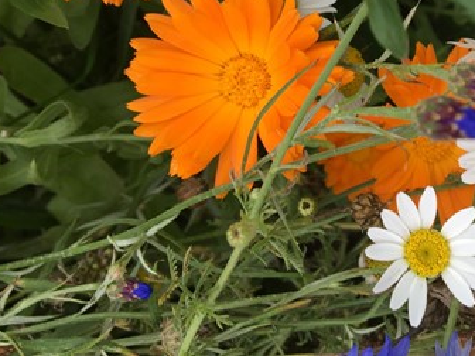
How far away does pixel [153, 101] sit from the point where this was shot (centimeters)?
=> 33.1 cm
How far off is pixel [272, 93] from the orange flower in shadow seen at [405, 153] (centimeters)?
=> 3.8 cm
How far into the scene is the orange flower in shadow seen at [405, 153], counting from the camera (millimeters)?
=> 350 mm
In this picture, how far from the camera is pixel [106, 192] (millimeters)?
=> 385 mm
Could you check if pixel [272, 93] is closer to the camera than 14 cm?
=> No
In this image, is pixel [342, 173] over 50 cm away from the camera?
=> No
